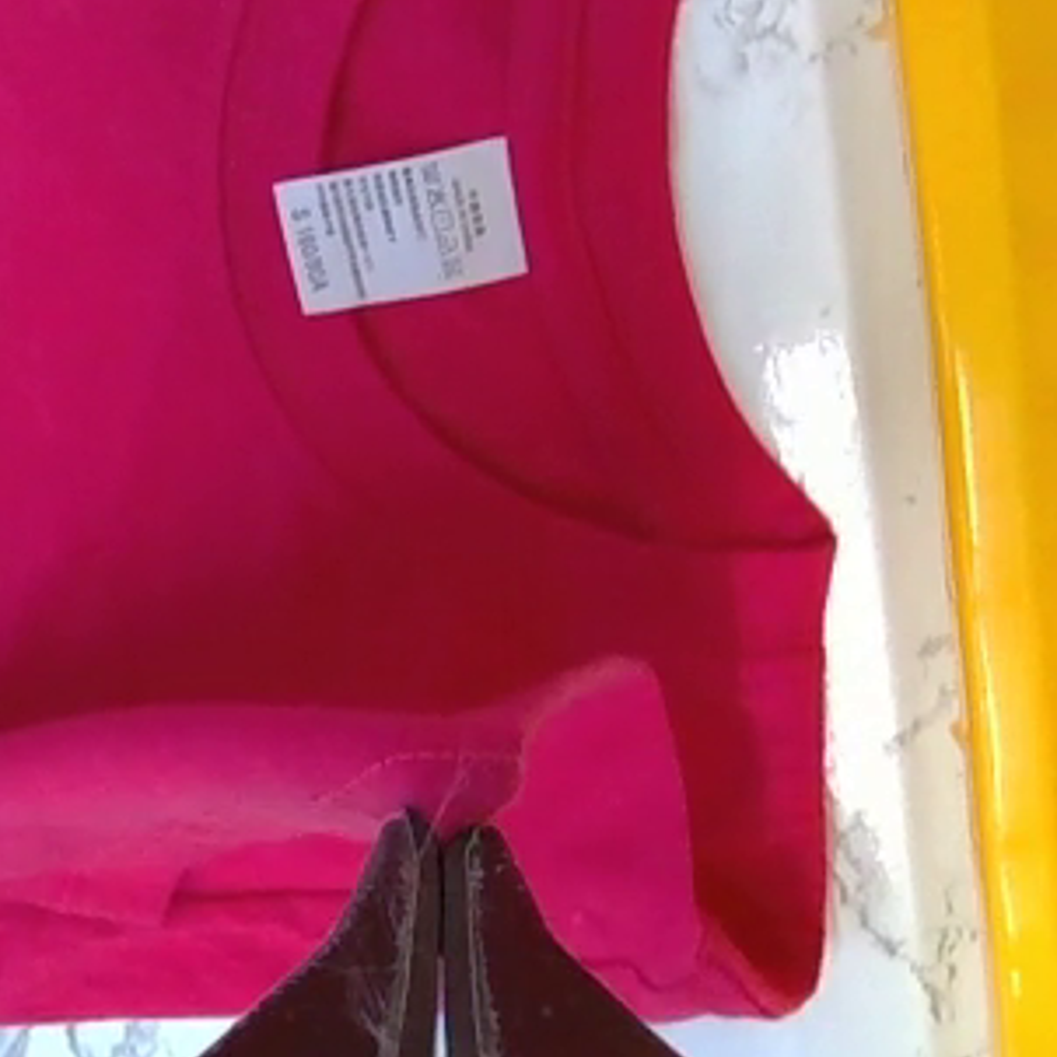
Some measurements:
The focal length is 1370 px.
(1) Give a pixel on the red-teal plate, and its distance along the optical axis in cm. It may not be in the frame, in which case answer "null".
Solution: null
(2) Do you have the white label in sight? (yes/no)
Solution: yes
